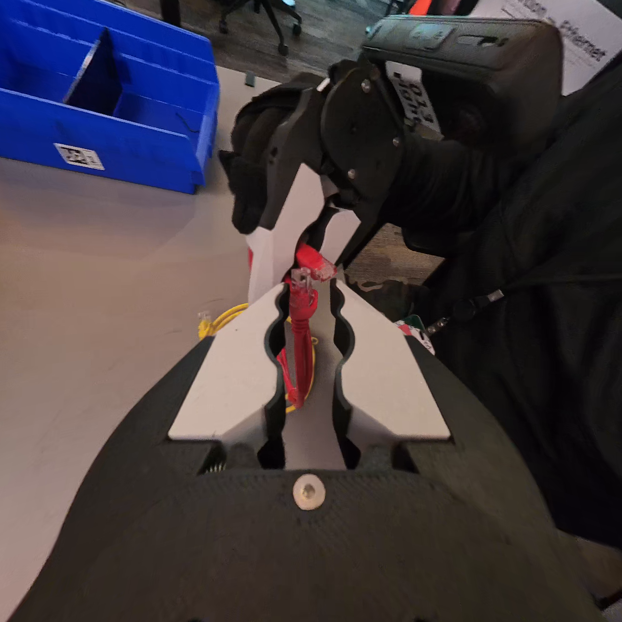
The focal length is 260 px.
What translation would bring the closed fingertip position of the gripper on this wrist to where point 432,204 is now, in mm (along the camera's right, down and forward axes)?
(170, -134, 215)

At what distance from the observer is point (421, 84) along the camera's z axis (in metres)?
0.123

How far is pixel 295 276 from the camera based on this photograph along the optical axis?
0.476ft

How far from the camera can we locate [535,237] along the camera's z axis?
29.6cm

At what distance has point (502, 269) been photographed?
1.039 feet

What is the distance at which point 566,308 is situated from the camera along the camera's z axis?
0.262 meters

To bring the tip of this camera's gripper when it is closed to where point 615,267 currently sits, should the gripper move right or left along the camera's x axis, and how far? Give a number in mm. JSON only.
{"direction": "right", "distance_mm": 280}

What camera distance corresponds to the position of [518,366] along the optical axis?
28.8 cm

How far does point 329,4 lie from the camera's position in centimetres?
238.9

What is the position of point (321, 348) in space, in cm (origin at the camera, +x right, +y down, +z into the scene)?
(1.4, 5.3, 37.0)

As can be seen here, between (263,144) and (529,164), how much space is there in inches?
13.61

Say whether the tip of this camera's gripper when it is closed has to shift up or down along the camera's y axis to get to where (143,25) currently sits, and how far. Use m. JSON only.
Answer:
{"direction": "up", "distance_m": 0.380}

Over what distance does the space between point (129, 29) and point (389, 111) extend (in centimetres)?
45.8

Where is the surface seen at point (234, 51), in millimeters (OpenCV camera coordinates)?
(-493, -1658, 1671)

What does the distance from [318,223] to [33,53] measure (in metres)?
0.553

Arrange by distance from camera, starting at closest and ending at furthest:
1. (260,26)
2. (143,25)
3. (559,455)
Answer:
(559,455)
(143,25)
(260,26)

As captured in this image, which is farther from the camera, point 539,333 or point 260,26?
point 260,26

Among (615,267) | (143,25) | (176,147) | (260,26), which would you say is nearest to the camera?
(615,267)

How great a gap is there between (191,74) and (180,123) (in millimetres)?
72

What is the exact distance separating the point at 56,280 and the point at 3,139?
0.589ft

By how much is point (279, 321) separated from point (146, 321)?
0.282 metres

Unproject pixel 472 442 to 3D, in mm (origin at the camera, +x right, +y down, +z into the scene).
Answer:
(38, 31, 61)

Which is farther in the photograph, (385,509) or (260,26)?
(260,26)

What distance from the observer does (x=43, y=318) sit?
11.17 inches

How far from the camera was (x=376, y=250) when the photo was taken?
4.730 feet

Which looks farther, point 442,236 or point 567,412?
point 442,236

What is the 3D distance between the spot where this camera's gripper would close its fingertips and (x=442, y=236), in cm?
36.9
